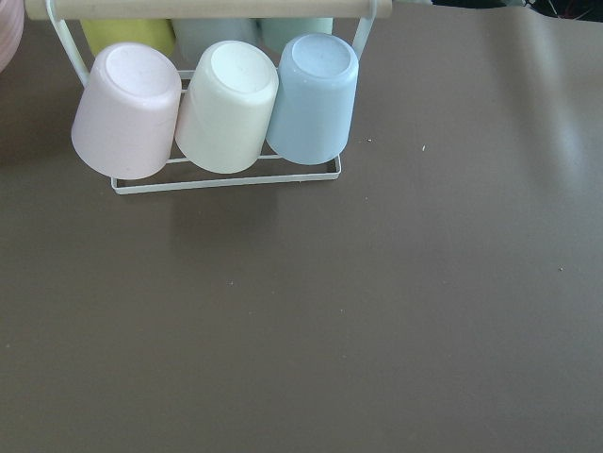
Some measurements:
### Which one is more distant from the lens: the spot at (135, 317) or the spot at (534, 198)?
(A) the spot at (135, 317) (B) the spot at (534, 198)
B

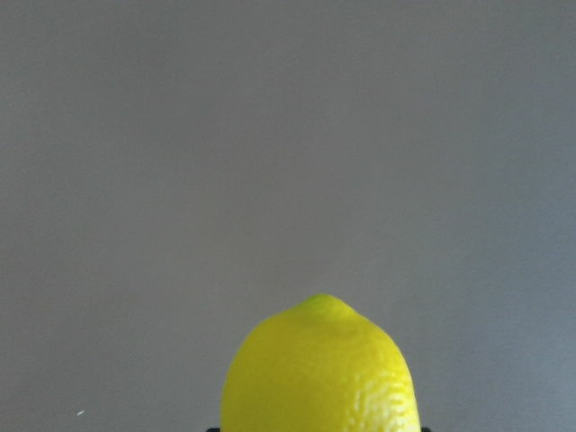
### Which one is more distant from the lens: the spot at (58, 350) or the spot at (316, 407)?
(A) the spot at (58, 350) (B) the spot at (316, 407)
A

